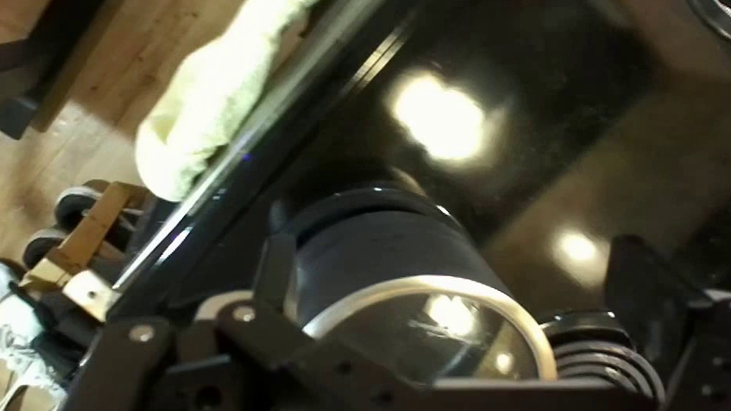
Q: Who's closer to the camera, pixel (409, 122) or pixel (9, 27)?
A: pixel (409, 122)
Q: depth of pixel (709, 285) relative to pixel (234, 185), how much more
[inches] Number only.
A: 4
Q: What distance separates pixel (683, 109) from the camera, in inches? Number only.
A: 18
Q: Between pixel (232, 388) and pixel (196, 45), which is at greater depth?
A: pixel (196, 45)
